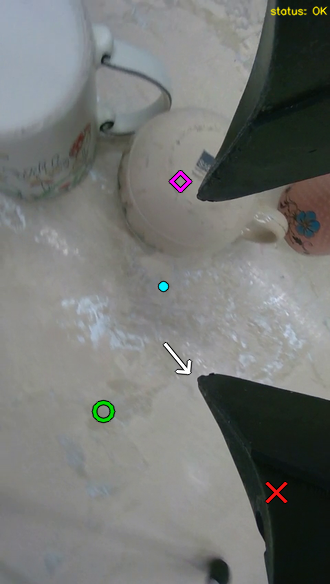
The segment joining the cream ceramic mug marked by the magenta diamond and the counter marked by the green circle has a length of 7.9 inches.
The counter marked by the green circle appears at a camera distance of 10.2 inches.
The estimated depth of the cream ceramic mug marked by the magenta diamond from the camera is 6.8 inches.
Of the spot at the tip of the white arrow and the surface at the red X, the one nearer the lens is the surface at the red X.
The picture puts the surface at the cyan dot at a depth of 10.5 inches.
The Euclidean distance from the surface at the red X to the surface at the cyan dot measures 8.3 inches.
